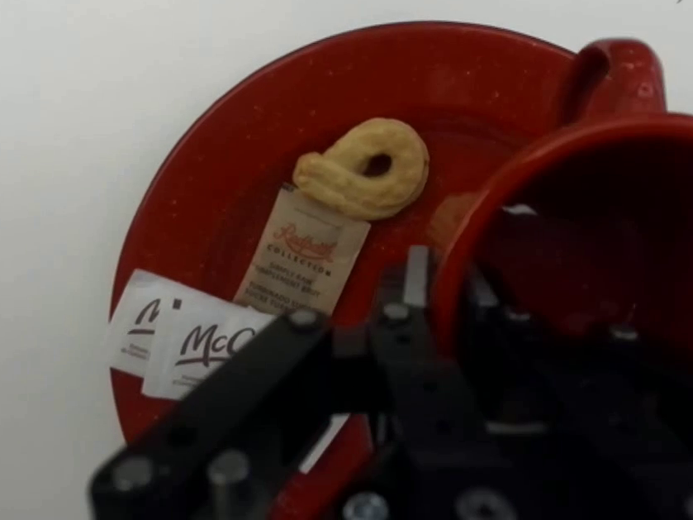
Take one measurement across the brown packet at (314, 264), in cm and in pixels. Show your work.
True span: about 4.2 cm
Edges: (259, 241), (347, 279)
Span in the image = sqrt((347 - 259)^2 + (279 - 241)^2) = 96 px
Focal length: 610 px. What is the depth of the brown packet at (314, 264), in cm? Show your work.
Distance from the camera = focal length * true span / span in the image = 610 * 4.2 / 96 = 26.7 cm
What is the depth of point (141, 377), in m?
0.259
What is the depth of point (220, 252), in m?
0.266
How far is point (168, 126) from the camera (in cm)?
27.6
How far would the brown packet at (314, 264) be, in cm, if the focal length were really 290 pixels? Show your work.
Distance from the camera = focal length * true span / span in the image = 290 * 4.2 / 96 = 12.7 cm
